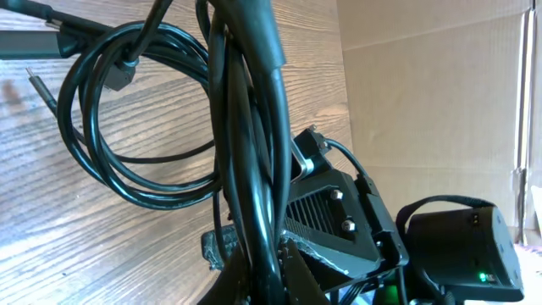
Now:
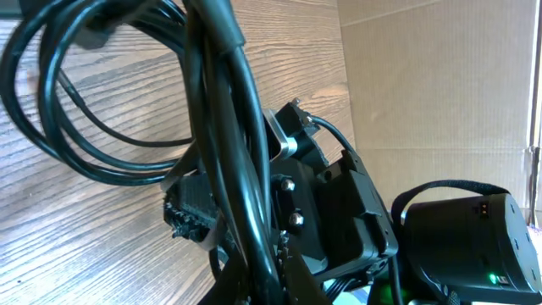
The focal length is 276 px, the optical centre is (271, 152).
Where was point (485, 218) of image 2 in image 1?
[476, 226]
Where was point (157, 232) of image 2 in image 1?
[178, 236]
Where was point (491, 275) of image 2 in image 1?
[481, 274]
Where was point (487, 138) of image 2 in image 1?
[478, 159]
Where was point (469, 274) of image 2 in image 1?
[463, 273]
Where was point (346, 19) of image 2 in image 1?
[348, 44]
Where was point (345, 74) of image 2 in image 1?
[345, 95]
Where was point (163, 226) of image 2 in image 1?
[182, 231]
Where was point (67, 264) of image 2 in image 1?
[102, 261]
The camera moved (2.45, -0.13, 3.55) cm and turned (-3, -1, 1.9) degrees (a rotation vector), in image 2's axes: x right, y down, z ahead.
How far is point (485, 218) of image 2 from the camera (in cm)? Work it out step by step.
Same point in image 1: (476, 226)
Lens distortion: small
With the camera's turn undone = (476, 226) rotated by (3, 1, -1.9) degrees = (483, 205)
Parallax in y = 205 − 218 = -13 px
Pixels from centre = 205 − 152 = 53 px
Depth = (focal length × move down − pixels from centre × move ahead) / parallax = (276 × (-0.13) − 53 × 3.55) / (-13) = (-35.88 − 188.15) / (-13) = -224.03 / (-13) = 17.2 cm
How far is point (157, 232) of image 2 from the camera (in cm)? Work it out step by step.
Same point in image 1: (178, 236)
Lens distortion: small
With the camera's turn undone = (178, 236) rotated by (3, 1, -1.9) degrees = (187, 223)
Parallax in x = 187 − 157 = 30 px
Pixels from centre = 187 − 271 = -84 px
Depth = (focal length × move right − pixels from centre × move ahead) / parallax = (276 × 2.45 − (-84) × 3.55) / 30 = (676.2 − (-298.2)) / 30 = 974.4 / 30 = 32.5 cm
